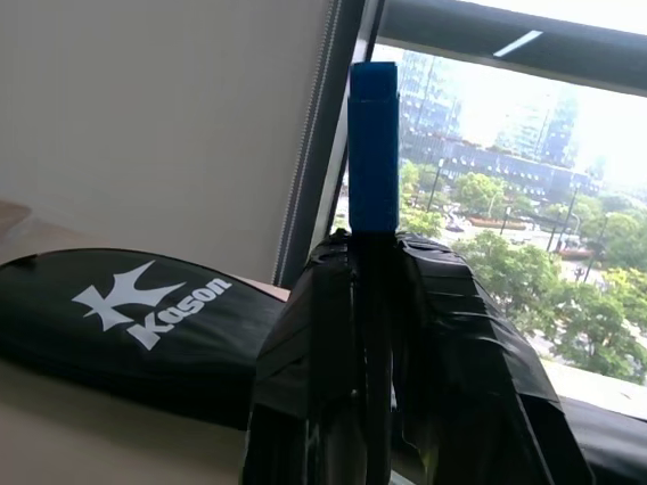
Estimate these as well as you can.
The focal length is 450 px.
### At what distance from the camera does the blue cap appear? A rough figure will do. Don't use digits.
Nine centimetres.

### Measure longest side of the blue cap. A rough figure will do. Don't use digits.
Three centimetres.

